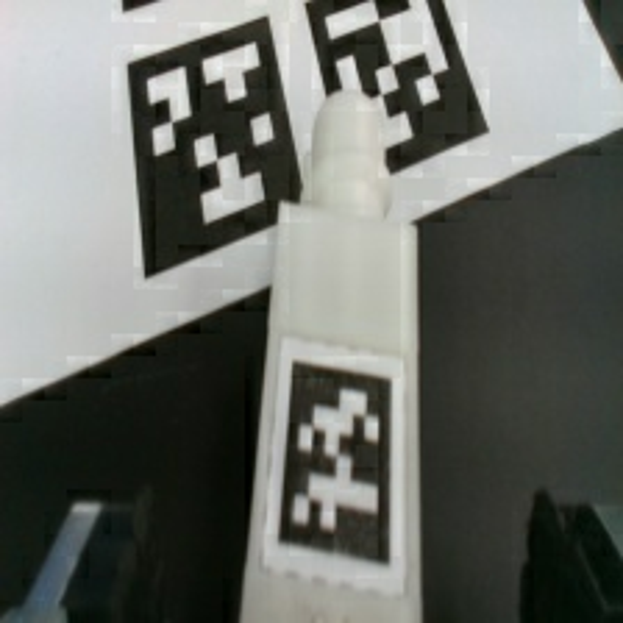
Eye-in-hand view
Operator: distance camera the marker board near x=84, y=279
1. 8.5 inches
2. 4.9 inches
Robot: 2
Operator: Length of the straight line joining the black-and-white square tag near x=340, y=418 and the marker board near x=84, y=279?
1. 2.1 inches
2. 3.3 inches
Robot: 2
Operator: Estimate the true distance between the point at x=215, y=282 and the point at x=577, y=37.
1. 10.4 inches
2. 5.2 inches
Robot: 2
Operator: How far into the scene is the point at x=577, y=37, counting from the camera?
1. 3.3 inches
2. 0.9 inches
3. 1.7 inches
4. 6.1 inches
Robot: 4
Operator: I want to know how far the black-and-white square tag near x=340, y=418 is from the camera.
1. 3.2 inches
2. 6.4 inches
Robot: 1
